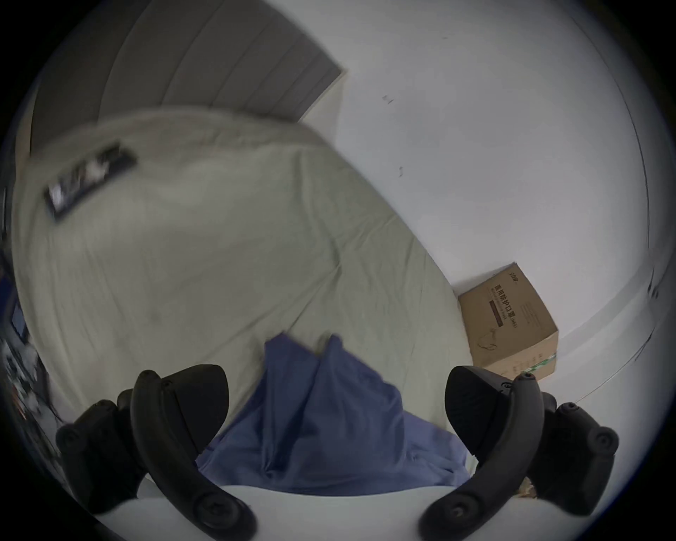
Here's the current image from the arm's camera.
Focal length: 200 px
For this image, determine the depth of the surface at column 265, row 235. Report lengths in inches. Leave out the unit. 11.0
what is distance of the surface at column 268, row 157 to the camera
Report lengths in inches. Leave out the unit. 15.7
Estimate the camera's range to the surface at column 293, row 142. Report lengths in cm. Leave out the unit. 57.0
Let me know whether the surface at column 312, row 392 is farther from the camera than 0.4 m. no
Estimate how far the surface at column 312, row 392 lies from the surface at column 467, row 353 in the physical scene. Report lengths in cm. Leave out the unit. 93.6
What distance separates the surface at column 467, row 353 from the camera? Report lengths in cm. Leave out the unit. 79.9
